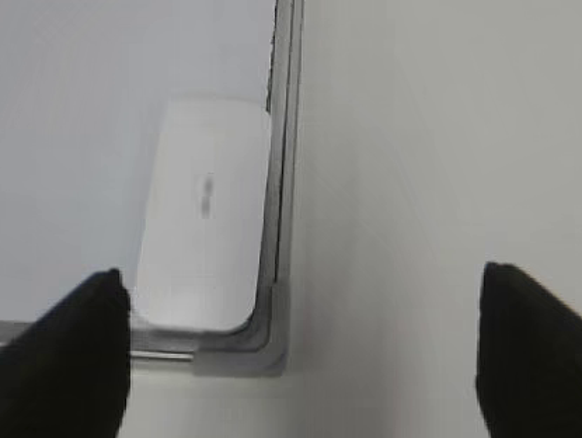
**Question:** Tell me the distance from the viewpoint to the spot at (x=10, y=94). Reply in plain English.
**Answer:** The spot at (x=10, y=94) appears at a camera distance of 41.9 centimeters.

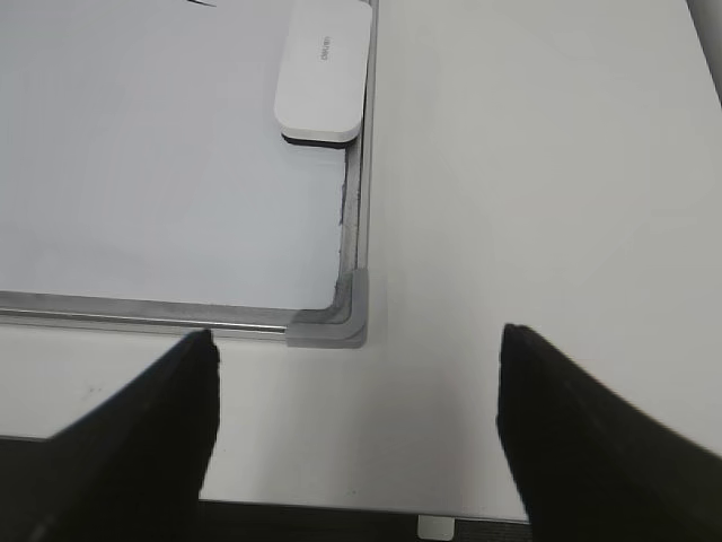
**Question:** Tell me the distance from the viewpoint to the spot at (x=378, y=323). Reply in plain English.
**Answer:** The spot at (x=378, y=323) appears at a camera distance of 34.2 centimeters.

